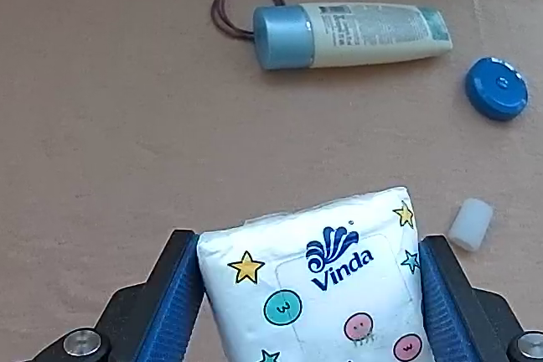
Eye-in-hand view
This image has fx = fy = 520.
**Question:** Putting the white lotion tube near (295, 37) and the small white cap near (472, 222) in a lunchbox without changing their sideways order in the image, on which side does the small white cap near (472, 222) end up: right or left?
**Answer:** right

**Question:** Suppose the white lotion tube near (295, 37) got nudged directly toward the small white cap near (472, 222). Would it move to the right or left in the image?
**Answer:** right

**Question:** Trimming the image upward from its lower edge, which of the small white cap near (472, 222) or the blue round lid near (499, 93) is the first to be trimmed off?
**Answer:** the small white cap

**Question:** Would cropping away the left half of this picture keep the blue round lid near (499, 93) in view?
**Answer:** yes

